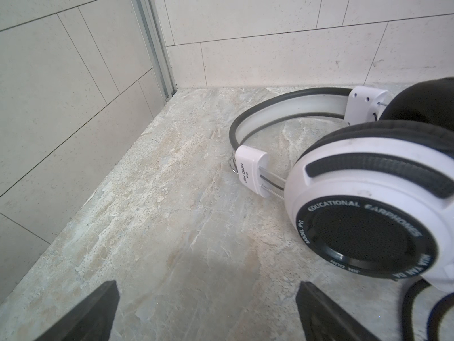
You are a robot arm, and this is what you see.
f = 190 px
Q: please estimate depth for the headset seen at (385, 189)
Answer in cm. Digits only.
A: 9.4
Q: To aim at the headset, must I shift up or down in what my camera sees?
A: up
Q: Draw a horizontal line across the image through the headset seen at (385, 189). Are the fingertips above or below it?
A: below
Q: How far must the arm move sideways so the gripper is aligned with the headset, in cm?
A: right: 8.9
